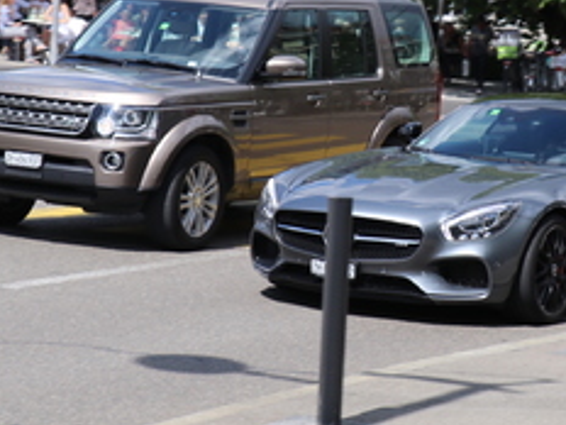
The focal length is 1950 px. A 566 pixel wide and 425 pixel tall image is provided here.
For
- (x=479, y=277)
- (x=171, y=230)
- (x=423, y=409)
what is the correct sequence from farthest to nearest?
(x=171, y=230)
(x=479, y=277)
(x=423, y=409)

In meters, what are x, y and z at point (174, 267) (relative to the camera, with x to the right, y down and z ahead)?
(-0.73, 0.37, 13.10)

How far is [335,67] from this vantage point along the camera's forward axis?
15449 millimetres

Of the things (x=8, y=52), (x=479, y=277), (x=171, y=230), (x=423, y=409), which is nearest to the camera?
(x=423, y=409)

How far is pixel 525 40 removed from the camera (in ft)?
166

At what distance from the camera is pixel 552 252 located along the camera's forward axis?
37.5 feet

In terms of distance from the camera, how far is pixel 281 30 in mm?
14838

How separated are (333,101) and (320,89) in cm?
19

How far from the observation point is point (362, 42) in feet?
51.8

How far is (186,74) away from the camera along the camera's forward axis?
47.1 ft

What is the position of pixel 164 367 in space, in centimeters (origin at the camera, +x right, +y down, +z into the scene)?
(-57, 75, 945)

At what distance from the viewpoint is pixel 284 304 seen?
1170 cm

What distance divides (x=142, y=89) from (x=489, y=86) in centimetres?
2802

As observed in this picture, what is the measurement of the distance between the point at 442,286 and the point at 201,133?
10.9 feet

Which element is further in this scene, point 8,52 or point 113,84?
point 8,52

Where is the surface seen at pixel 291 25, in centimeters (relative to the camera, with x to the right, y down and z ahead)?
(7, -143, 1496)

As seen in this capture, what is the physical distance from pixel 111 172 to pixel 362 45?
3.23 metres

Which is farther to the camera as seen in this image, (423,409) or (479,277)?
(479,277)

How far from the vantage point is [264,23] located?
14.7 m

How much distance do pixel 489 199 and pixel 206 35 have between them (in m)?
4.12

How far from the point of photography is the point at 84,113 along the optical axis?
1348cm

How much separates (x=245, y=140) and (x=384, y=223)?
332 cm
